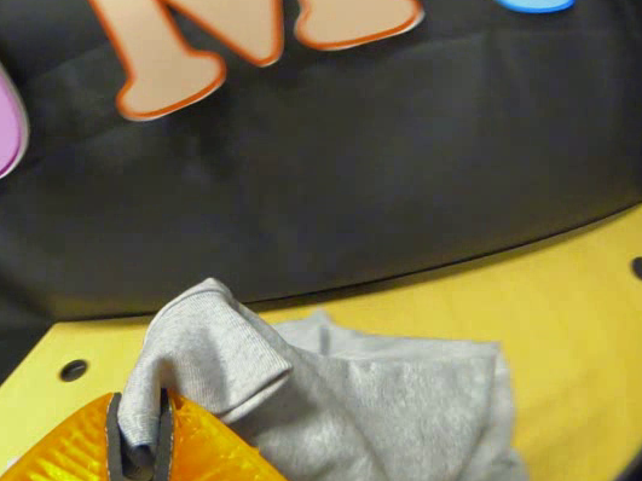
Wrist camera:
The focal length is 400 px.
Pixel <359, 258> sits 19.6 in from the camera.
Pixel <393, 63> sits 16.0 in from the camera.
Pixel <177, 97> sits 14.7 in from the camera.
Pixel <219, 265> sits 18.9 in from the camera.
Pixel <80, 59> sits 12.8 in from the camera.
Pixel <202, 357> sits 5.7 in from the camera.
